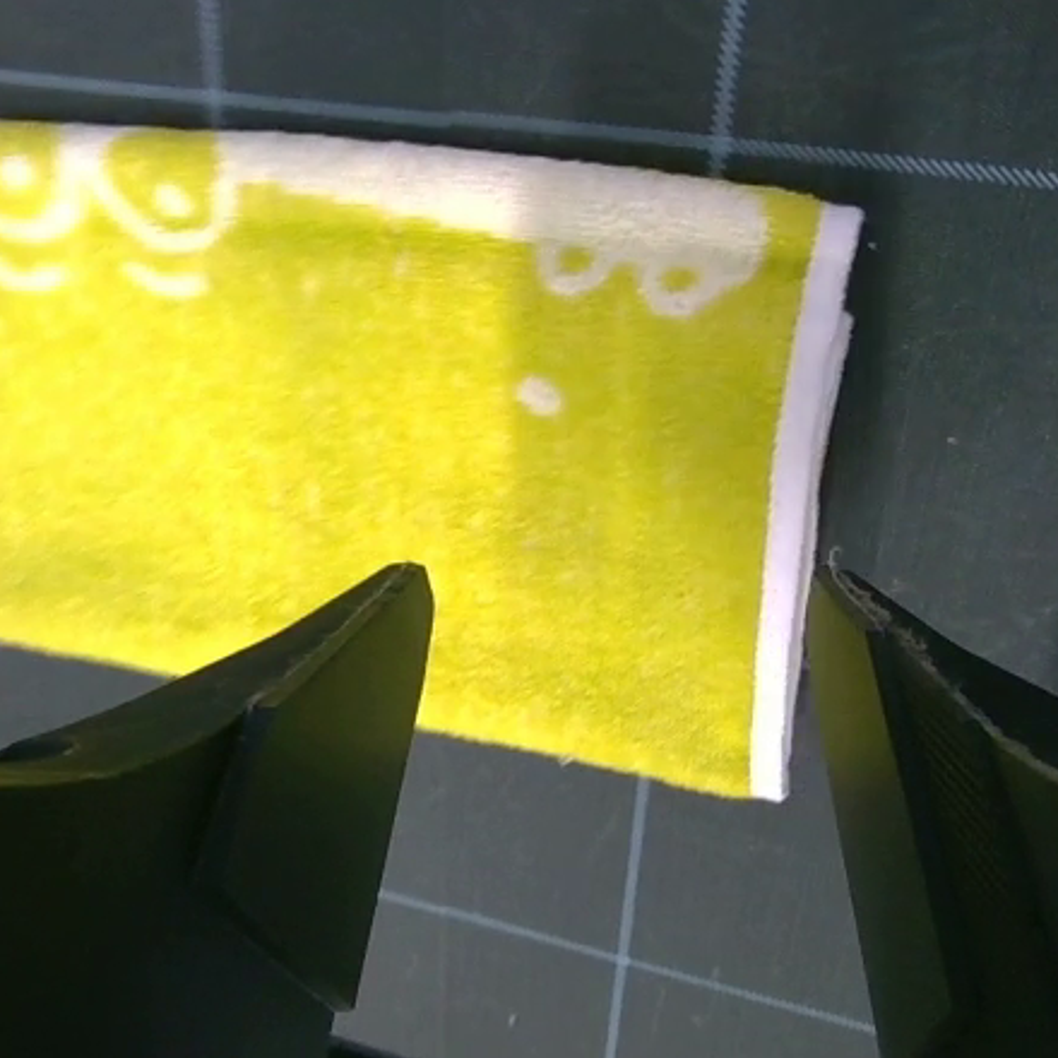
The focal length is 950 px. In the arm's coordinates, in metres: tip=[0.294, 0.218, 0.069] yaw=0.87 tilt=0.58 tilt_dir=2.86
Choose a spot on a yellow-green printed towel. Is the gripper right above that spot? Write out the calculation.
Yellow-green printed towel: pixel (186, 376)
Where the gripper would land: (672, 502)
Error right in the image ~ -0.112 m
Error up in the image ~ 0.018 m
Image right, in the arm's axes = (cos(yaw), sin(yaw)) = (cos(0.87), sin(0.87)) = (0.645, 0.764)
Image up, in the arm's axes = (-sin(yaw), cos(yaw)) = (-0.764, 0.645)
Move = error right * image right + error up * image up = -0.112 * (0.645, 0.764) + 0.018 * (-0.764, 0.645) = (-0.086, -0.074) m
Target = tip + move = (0.294, 0.218) + (-0.086, -0.074) = (0.208, 0.144) m
Distance to move = sqrt((-0.086)**2 + (-0.074)**2) = 0.113 m
Lined up (within 0.02 m)? 0.113 >= 0.02, so no
